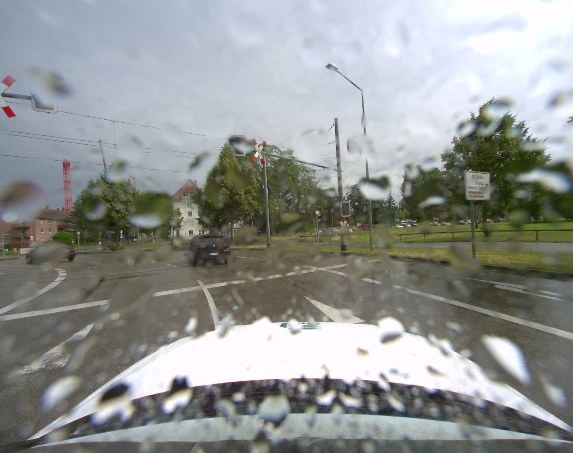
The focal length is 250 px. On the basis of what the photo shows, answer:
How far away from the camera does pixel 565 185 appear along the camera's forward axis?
1407 inches

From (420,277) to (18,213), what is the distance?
10355cm

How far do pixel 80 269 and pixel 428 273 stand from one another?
1636cm

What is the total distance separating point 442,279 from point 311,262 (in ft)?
19.0

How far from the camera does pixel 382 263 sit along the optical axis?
993cm

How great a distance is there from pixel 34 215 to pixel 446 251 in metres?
103

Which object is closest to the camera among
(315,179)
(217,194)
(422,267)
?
(422,267)

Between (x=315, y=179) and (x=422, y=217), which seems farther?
(x=422, y=217)

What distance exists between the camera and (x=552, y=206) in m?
37.8

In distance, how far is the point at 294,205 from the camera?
42.4 metres

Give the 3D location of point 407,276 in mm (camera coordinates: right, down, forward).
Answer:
(3581, 1461, 7096)

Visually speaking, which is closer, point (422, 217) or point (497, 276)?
point (497, 276)

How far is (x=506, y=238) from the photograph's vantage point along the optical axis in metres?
14.8

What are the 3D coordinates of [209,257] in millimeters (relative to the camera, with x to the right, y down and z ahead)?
(-3564, 1410, 11583)

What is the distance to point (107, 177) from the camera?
1396 inches

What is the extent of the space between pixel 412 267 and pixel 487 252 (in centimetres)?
530

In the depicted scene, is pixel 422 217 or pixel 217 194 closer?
pixel 217 194

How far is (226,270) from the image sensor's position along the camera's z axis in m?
11.8

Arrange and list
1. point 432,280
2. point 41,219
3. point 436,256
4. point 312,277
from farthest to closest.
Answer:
1. point 41,219
2. point 436,256
3. point 312,277
4. point 432,280

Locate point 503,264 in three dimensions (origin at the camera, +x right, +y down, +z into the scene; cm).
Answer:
(701, 120, 764)

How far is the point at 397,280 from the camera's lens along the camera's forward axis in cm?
675

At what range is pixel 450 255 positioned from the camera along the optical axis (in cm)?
1020

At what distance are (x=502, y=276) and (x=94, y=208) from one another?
4084 centimetres
